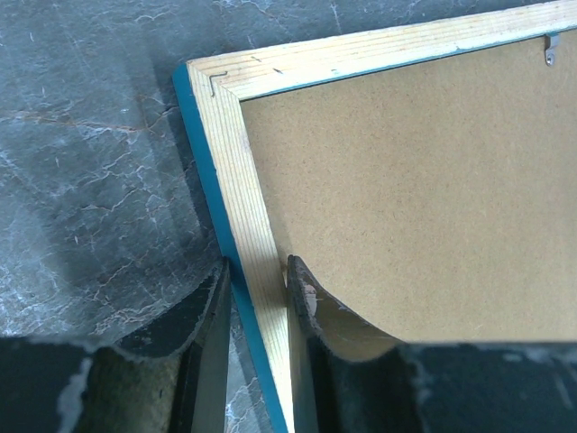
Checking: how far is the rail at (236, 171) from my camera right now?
Roughly 133mm
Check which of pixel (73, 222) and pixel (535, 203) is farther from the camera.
Pixel (535, 203)
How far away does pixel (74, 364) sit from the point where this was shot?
Roughly 32mm
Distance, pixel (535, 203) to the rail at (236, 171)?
Roughly 188mm
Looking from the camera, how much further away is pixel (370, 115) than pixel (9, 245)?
Roughly 56mm
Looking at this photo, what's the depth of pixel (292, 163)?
Roughly 155mm
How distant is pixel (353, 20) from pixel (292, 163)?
Roughly 72mm
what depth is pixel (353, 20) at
Roughly 171mm
